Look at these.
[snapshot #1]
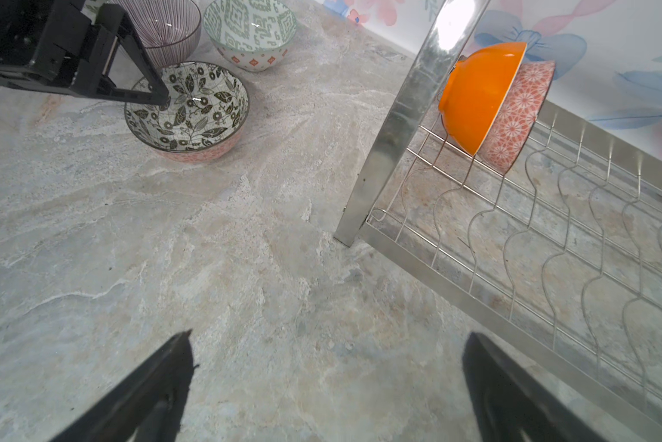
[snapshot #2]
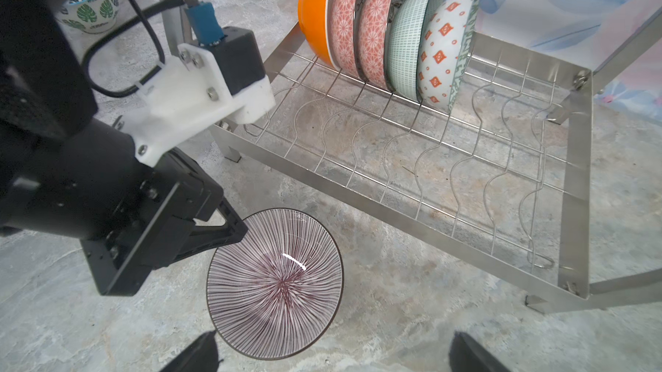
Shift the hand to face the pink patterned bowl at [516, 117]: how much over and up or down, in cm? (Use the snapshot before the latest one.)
18.1cm to the right, 1.6cm up
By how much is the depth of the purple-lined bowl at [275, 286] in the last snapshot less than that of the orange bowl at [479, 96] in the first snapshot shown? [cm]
4.2cm
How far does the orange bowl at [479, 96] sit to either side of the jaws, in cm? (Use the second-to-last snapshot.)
15.2cm to the right
